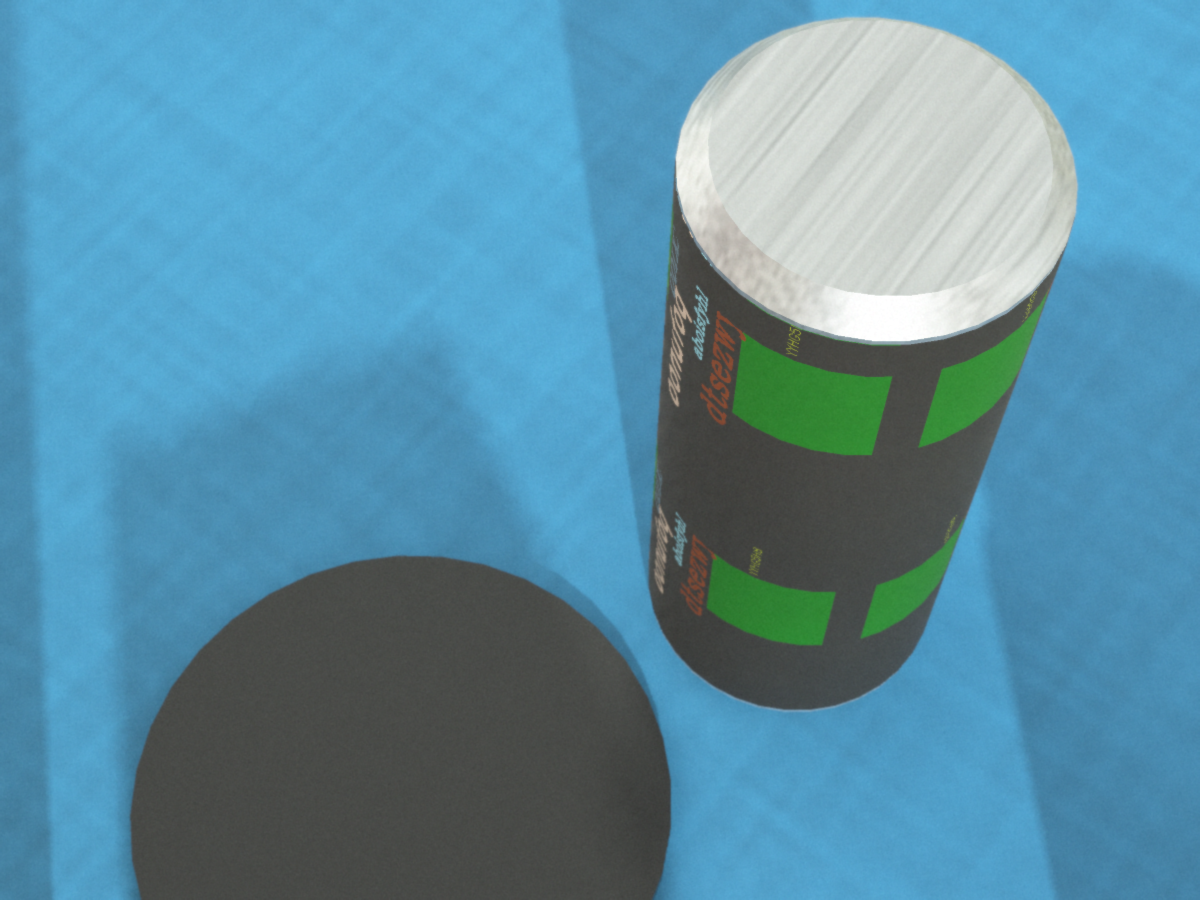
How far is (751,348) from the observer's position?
263mm

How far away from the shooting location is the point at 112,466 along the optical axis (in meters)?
0.39

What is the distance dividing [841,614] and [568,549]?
0.240 ft

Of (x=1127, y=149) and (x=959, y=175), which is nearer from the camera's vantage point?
(x=959, y=175)

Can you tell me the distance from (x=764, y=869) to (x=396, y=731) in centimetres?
7.0

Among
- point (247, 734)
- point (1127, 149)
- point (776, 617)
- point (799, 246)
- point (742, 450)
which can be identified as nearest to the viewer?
point (799, 246)

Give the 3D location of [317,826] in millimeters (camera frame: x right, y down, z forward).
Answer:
(-50, 66, 350)

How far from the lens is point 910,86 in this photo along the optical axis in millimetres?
265

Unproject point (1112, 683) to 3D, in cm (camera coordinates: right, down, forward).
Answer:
(9.5, 4.3, 36.8)

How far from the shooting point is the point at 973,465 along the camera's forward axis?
0.974 ft

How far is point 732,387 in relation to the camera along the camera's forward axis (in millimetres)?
274

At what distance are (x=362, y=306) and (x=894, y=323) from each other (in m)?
0.18

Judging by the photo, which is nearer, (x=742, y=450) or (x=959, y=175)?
(x=959, y=175)

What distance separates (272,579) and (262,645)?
0.02 m

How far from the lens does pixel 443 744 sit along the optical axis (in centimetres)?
35.7

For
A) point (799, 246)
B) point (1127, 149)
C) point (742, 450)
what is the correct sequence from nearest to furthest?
point (799, 246), point (742, 450), point (1127, 149)

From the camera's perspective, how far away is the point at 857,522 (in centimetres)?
29.4

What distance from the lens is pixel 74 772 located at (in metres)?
0.36

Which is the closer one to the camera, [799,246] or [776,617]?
[799,246]

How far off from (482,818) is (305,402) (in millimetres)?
95

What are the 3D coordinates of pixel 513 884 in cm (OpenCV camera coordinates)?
(-1.5, 7.5, 34.5)

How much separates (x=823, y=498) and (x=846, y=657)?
0.06 metres

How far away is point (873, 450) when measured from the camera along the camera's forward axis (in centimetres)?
27.5
